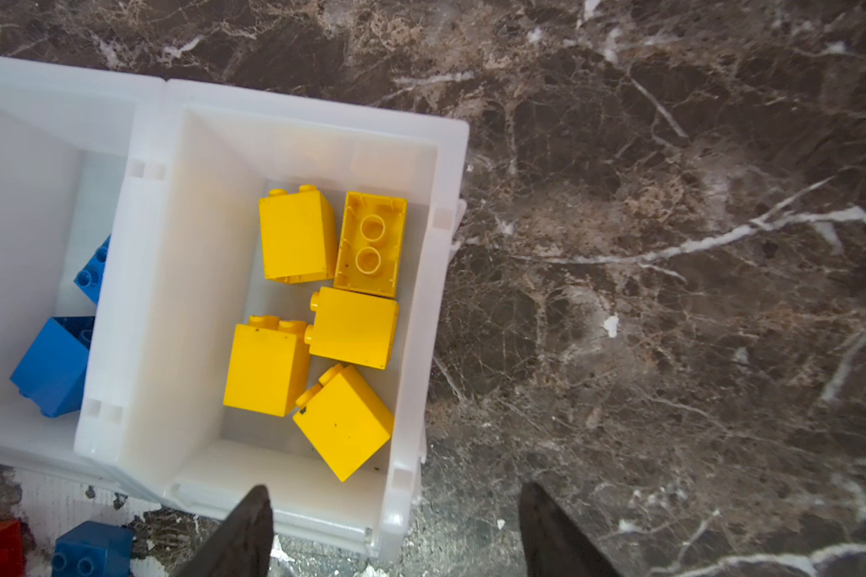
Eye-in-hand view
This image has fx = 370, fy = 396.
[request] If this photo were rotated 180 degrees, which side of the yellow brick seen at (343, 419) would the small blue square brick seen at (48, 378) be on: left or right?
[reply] right
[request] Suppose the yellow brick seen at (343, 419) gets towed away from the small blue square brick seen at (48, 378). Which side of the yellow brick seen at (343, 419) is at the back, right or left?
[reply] left
